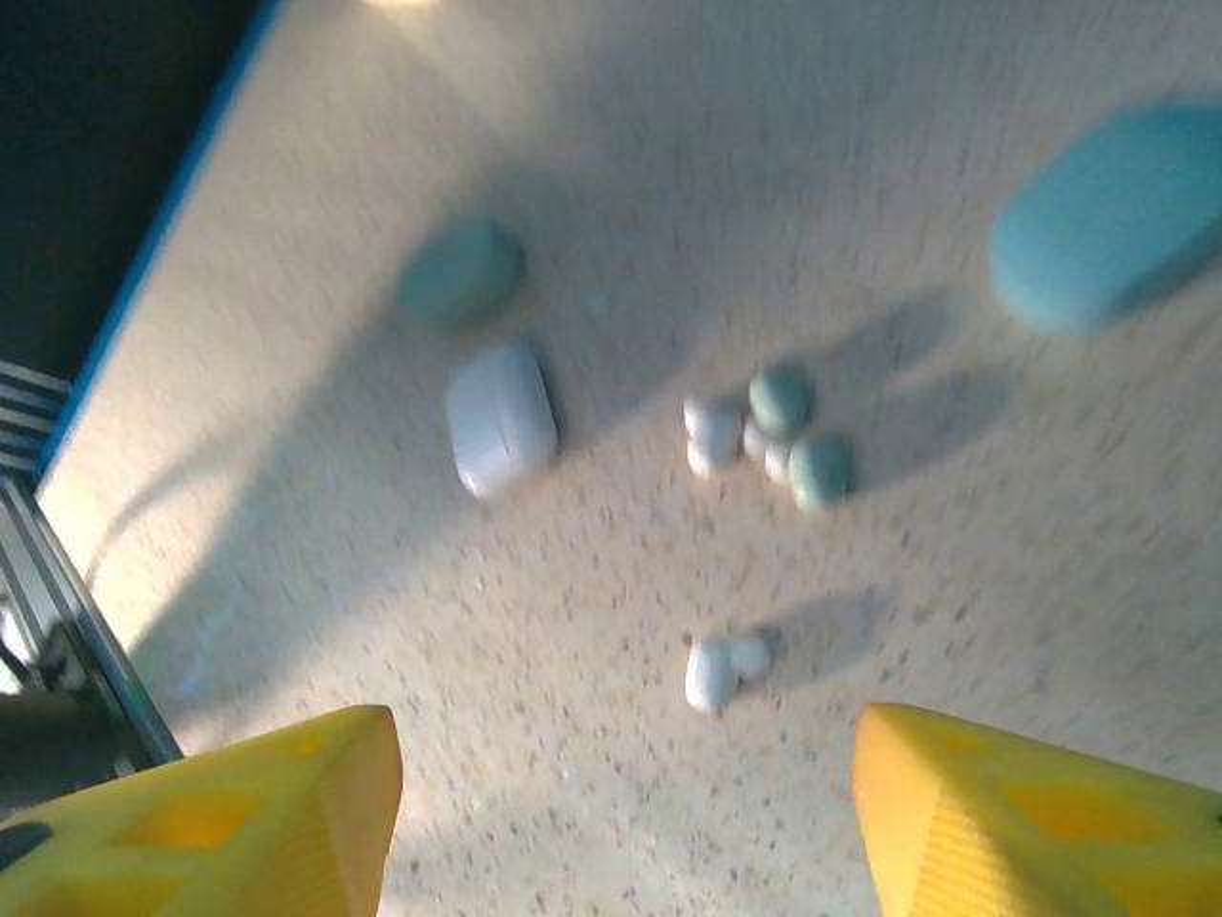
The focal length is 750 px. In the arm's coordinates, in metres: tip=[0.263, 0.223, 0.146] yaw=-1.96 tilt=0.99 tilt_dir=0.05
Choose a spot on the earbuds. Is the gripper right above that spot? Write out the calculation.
Earbuds: at (1117, 211)
Spot straight below the gripper: (894, 760)
Gap right in the image ≈ 0.078 m
Gap up in the image ≈ 0.120 m
Image right, in the arm's axes = (cos(yaw), sin(yaw)) = (cos(-1.96), sin(-1.96)) = (-0.379, -0.925)
Image up, in the arm's axes = (-sin(yaw), cos(yaw)) = (0.925, -0.379)
Move = gap right * image right + gap up * image up = 0.078 * (-0.379, -0.925) + 0.120 * (0.925, -0.379) = (0.081, -0.118) m
New position = tip + move = (0.263, 0.223) + (0.081, -0.118) = (0.344, 0.105) m
Length of the move = sqrt(0.081^2 + (-0.118)^2) = 0.143 m
Lined up (within 0.02 m)? 0.143 >= 0.02, so no
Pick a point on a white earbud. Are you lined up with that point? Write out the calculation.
White earbud: at (716, 669)
Spot straight below the gripper: (894, 760)
Gap right in the image ≈ -0.043 m
Gap up in the image ≈ 0.025 m
Image right, in the arm's axes = (cos(yaw), sin(yaw)) = (cos(-1.96), sin(-1.96)) = (-0.379, -0.925)
Image up, in the arm's axes = (-sin(yaw), cos(yaw)) = (0.925, -0.379)
Move = gap right * image right + gap up * image up = -0.043 * (-0.379, -0.925) + 0.025 * (0.925, -0.379) = (0.039, 0.030) m
New position = tip + move = (0.263, 0.223) + (0.039, 0.030) = (0.302, 0.253) m
Length of the move = sqrt(0.039^2 + 0.030^2) = 0.049 m
Lined up (within 0.02 m)? 0.049 >= 0.02, so no
